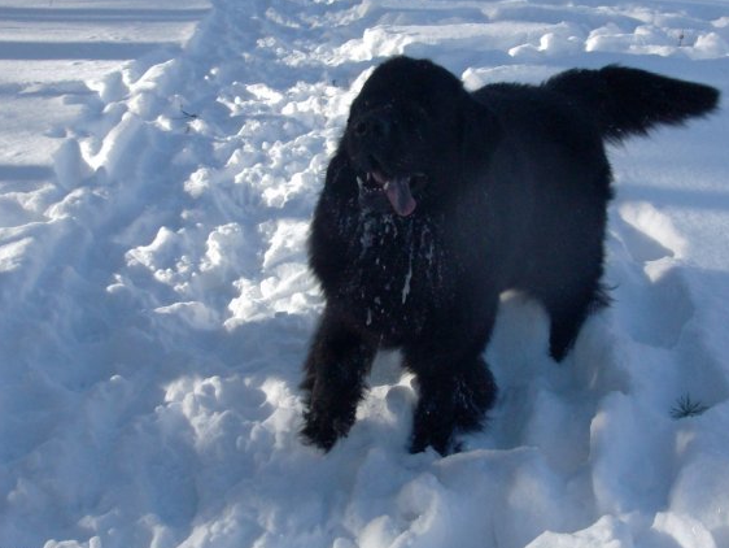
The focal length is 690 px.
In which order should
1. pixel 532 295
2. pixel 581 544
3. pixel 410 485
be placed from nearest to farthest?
pixel 581 544
pixel 410 485
pixel 532 295

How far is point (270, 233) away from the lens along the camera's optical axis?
362 cm

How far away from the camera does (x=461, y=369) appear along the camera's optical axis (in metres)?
2.46

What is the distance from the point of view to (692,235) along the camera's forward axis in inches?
130

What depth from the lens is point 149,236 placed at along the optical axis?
3.54 meters

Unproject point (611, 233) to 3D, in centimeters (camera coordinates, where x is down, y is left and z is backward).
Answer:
(-22, -131, -361)

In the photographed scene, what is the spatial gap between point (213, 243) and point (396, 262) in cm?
153

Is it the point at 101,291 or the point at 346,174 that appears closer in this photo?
the point at 346,174

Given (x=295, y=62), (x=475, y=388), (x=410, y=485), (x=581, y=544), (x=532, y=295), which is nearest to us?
(x=581, y=544)

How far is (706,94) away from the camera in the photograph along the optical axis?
2954 mm

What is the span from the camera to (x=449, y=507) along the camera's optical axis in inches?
80.0

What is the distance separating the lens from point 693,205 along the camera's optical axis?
3.56 meters

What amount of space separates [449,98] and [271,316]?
1.33 metres

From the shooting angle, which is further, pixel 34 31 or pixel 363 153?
pixel 34 31

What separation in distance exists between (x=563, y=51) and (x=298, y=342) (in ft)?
12.9

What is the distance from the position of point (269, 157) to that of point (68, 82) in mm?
1810

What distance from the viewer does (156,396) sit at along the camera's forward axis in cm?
257

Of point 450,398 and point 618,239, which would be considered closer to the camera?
point 450,398

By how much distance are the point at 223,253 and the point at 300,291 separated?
494mm

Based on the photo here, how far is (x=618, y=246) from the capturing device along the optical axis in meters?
3.48

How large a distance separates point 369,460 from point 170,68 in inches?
161

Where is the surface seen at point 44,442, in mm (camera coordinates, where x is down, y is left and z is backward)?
(544, 1035, -2286)

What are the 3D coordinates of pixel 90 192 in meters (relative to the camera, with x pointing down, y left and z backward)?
(-0.43, 1.45, -3.69)
